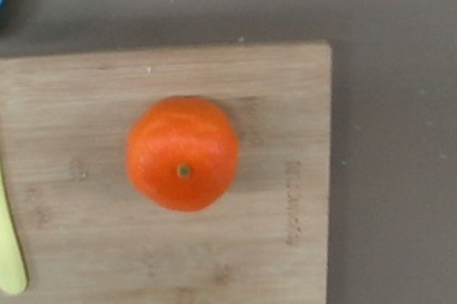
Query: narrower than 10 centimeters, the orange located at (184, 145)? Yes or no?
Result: Yes
